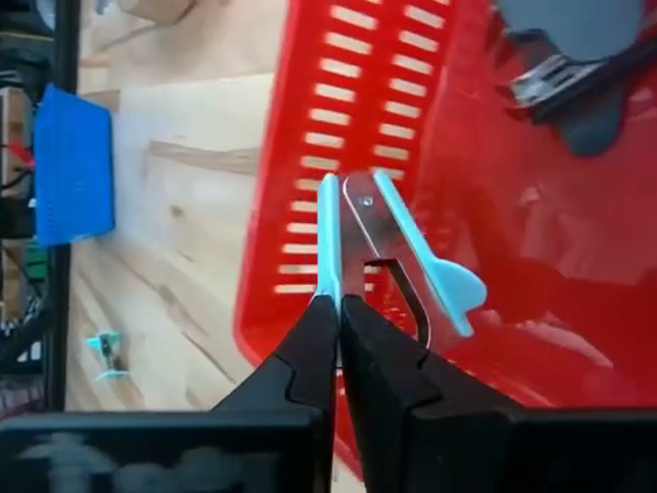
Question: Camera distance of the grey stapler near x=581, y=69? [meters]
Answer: The depth is 0.120 m.

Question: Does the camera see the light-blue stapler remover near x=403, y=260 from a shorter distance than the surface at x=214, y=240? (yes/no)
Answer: Yes.

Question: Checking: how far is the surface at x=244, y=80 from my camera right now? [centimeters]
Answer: About 24.5 cm.

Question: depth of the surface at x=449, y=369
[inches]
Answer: That's 2.8 in.

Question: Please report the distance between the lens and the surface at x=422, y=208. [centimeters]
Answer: Close to 15.9 cm.

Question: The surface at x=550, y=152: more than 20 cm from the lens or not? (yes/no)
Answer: No.

